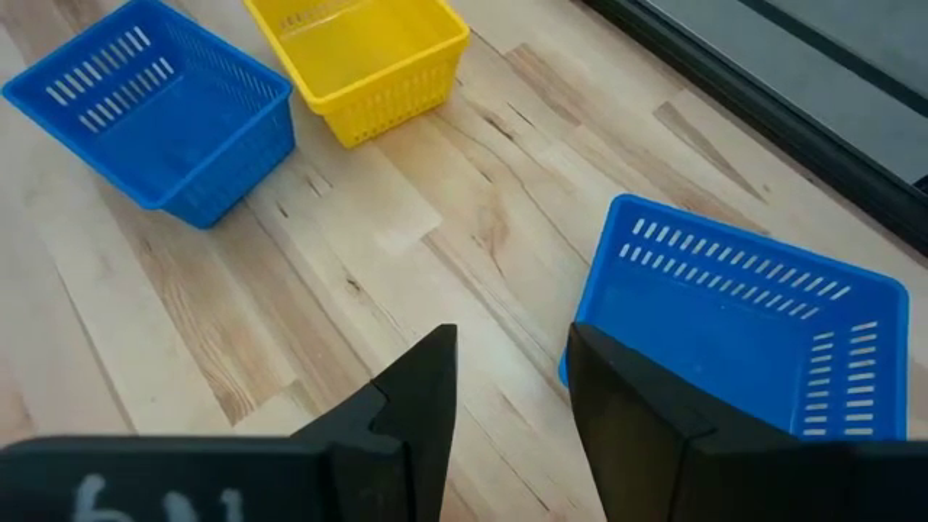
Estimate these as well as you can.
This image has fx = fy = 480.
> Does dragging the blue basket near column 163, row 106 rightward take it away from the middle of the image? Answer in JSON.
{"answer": "no"}
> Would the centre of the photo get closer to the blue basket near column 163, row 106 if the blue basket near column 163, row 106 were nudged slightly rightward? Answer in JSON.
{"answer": "yes"}
